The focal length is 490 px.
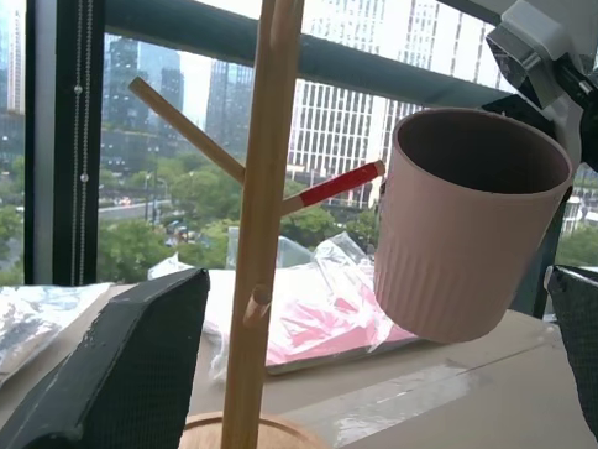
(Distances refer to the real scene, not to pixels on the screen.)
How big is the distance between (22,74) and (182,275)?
31.44 inches

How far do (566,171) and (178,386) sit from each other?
0.644 feet

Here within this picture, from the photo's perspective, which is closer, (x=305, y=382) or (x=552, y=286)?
(x=552, y=286)

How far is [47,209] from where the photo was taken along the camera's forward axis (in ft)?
2.416

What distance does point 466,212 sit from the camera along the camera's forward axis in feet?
0.653

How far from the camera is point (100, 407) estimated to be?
6.1cm

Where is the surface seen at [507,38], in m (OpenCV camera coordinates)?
(0.123, -0.110, 0.285)

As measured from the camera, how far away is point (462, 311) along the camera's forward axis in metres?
0.236

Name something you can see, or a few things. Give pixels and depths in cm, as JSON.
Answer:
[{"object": "red-tipped peg", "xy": [339, 184], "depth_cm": 22.9}]

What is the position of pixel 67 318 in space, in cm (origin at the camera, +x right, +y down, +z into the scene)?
(-19.1, 7.8, 41.0)

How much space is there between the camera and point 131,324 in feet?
0.226

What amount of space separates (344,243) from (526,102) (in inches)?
12.76

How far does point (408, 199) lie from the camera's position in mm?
217

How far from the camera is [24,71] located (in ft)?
2.477

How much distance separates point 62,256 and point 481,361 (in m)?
0.598

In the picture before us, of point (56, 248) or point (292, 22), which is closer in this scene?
point (292, 22)

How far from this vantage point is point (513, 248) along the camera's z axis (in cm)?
20.9

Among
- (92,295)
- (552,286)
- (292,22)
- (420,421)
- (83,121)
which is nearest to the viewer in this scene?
(552,286)
